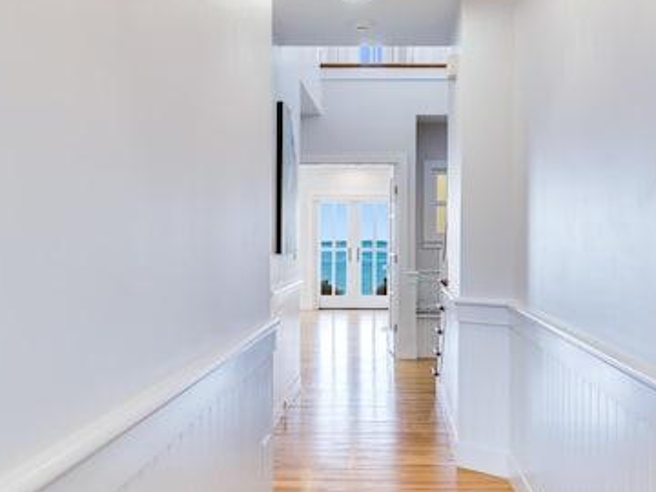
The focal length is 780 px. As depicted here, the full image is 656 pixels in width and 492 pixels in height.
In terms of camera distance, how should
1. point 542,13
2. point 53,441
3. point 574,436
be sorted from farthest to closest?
point 542,13
point 574,436
point 53,441

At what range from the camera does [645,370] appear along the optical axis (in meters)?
1.71

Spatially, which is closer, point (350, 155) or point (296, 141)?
point (296, 141)

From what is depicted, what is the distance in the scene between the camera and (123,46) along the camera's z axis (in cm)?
134

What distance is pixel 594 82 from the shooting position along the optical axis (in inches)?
88.9

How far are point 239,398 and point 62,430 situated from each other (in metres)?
1.28

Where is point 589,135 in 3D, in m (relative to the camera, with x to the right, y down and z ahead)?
(0.80, -0.34, 2.33)

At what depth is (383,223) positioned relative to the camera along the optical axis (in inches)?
534

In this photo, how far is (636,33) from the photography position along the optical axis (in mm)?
1840

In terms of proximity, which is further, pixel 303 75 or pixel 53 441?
pixel 303 75

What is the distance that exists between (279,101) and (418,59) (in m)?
3.03

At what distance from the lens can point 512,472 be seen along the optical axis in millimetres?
3657

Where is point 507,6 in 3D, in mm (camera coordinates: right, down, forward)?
(919, -1225, 3916)

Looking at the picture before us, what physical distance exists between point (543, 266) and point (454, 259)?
136 cm

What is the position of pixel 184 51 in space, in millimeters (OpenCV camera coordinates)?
(-314, -429, 1748)

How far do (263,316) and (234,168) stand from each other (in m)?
0.74

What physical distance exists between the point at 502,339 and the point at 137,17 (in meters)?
2.87

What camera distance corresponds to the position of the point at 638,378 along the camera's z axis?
1.71 m

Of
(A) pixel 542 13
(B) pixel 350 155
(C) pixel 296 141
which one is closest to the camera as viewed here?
(A) pixel 542 13

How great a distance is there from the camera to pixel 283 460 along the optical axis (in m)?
4.13

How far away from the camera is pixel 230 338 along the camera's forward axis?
225cm

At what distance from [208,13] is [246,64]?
0.55 meters

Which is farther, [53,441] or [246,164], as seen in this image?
[246,164]
